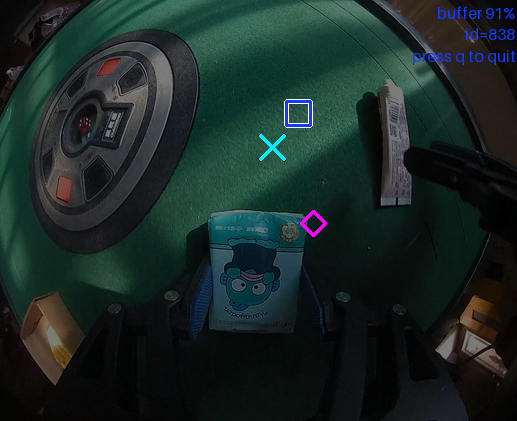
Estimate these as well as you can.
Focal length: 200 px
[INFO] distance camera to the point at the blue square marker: 108 millimeters
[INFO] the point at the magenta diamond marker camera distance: 110 millimeters
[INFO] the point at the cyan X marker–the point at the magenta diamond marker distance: 48 millimeters
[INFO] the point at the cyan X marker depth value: 107 millimeters
